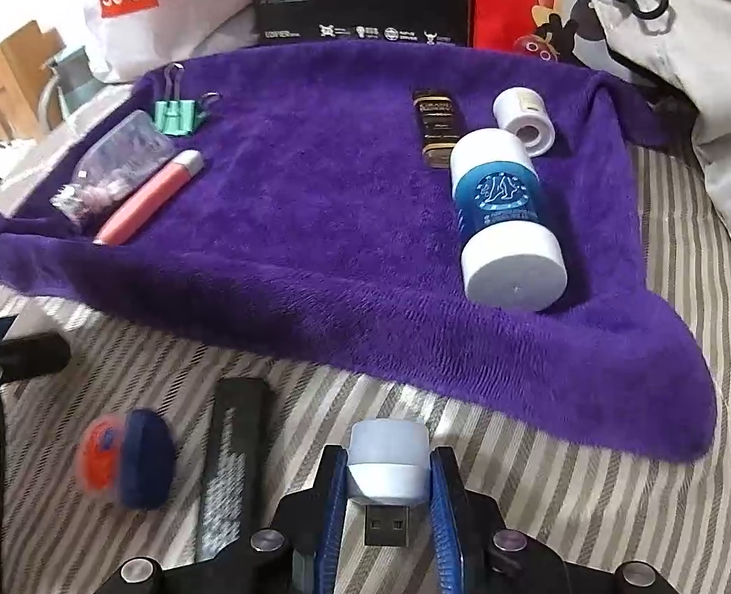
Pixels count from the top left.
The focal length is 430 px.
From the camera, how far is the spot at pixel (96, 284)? Maybe 0.168 meters.
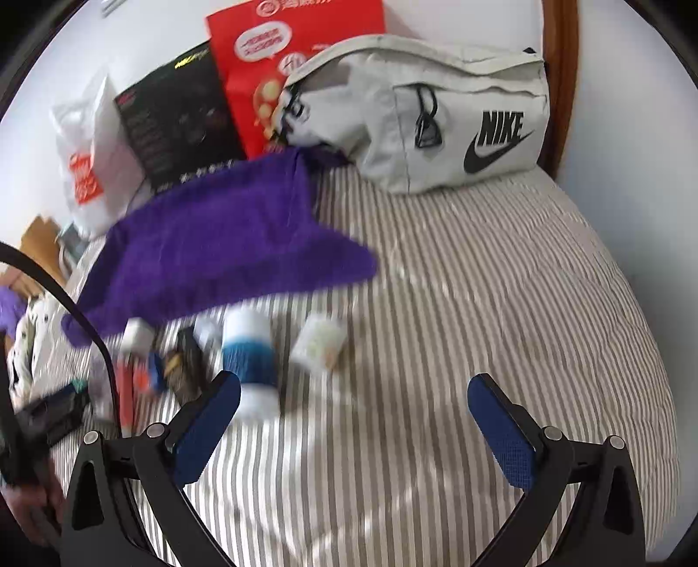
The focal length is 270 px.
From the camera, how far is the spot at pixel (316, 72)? Maybe 0.203 meters.
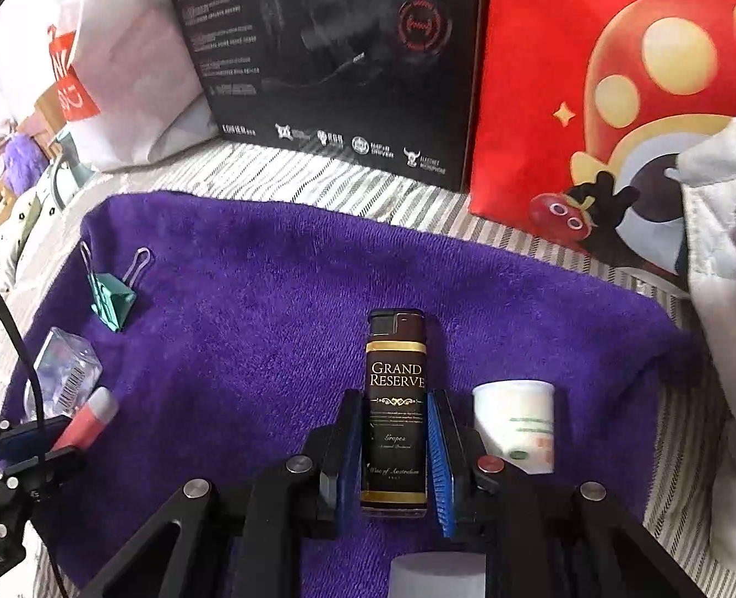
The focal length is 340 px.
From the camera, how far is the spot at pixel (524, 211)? Maybe 0.149 meters.
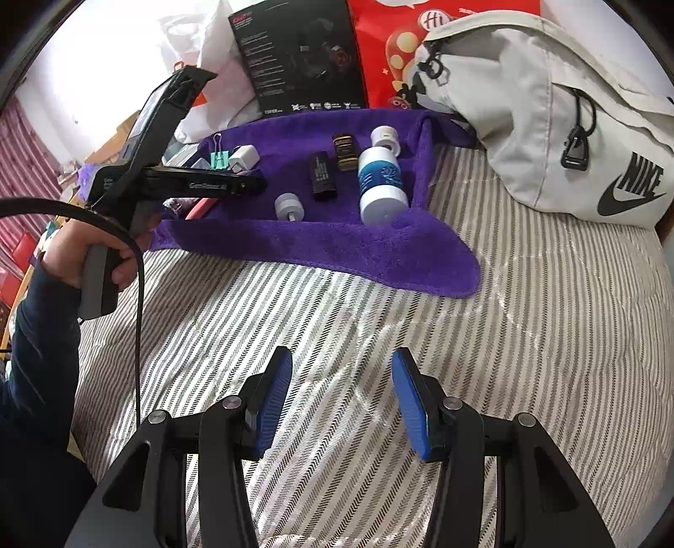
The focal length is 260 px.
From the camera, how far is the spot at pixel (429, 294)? Maybe 0.167 meters.
